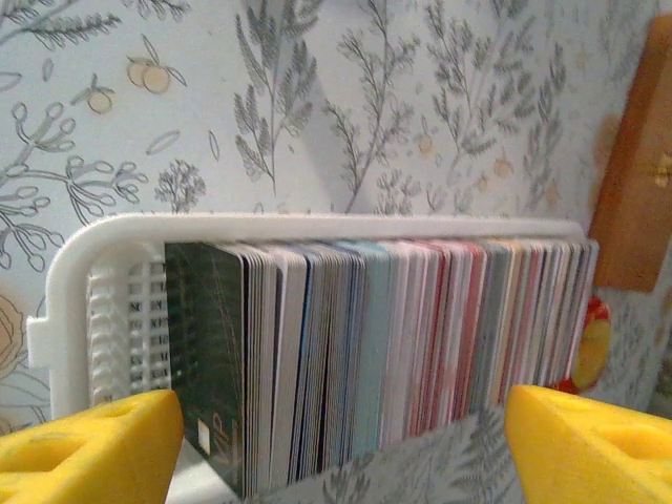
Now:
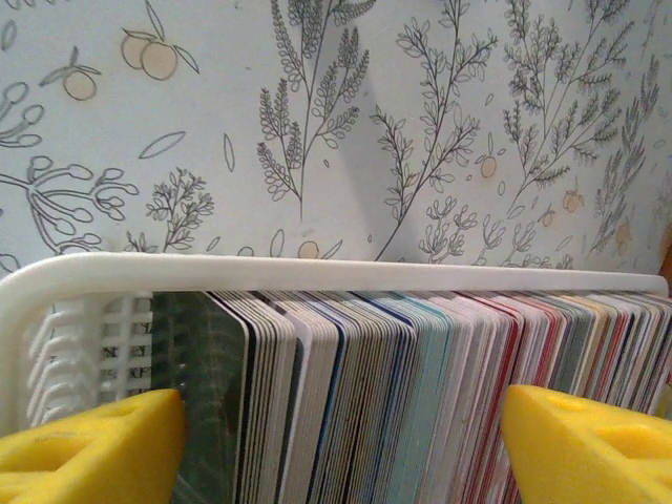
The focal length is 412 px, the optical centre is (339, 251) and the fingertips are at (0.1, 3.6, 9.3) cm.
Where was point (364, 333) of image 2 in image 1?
[326, 262]
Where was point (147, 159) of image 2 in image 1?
[153, 154]
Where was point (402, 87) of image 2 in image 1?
[346, 84]
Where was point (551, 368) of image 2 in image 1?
[480, 291]
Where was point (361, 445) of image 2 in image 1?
[333, 350]
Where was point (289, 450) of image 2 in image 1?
[279, 350]
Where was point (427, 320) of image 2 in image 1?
[373, 254]
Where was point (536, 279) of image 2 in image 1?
[465, 227]
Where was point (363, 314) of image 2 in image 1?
[325, 251]
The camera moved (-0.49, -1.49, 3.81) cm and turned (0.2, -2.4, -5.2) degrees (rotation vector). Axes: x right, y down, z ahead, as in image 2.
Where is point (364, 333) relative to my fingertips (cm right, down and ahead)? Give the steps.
Same point in image 1: (326, 262)
Lens distortion: small
Without the rotation = (326, 262) rotated by (-0.2, 2.4, 5.2) degrees = (342, 263)
Parallax in y = 263 - 333 = -70 px
Pixels from centre = 263 - 251 = 12 px
Depth = (focal length * move down - pixels from centre * move ahead) / parallax = (412 * (-1.49) - 12 * 3.81) / (-70) = (-613.88 - 45.72) / (-70) = -659.6 / (-70) = 9.4 cm
Right of the camera = (x - centre x) * depth / focal length = (364 - 339) * 9.4 / 412 = 0.6 cm
Down from the camera = (y - centre y) * depth / focal length = (333 - 251) * 9.4 / 412 = 1.9 cm
From the fingertips = (right, down, depth) - fingertips = (0.6, 1.9, 9.4) - (0.1, 3.6, 9.3) = (0.5, -1.7, 0.1) cm
Would the fingertips close on that exact spot? maybe
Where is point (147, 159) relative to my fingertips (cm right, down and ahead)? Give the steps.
Same point in image 1: (153, 154)
Lens distortion: small
Without the rotation = (153, 154) rotated by (-0.2, 2.4, 5.2) degrees = (183, 142)
Parallax in x = 183 - 147 = 36 px
Pixels from centre = 183 - 339 = -156 px
Depth = (focal length * move right - pixels from centre * move ahead) / parallax = (412 * (-0.49) - (-156) * 3.81) / 36 = (-201.88 - (-594.36)) / 36 = 392.48 / 36 = 10.9 cm
Right of the camera = (x - centre x) * depth / focal length = (147 - 339) * 10.9 / 412 = -5.1 cm
Down from the camera = (y - centre y) * depth / focal length = (159 - 251) * 10.9 / 412 = -2.4 cm
From the fingertips = (right, down, depth) - fingertips = (-5.1, -2.4, 10.9) - (0.1, 3.6, 9.3) = (-5.2, -6.0, 1.6) cm
Would the fingertips close on that exact spot? no
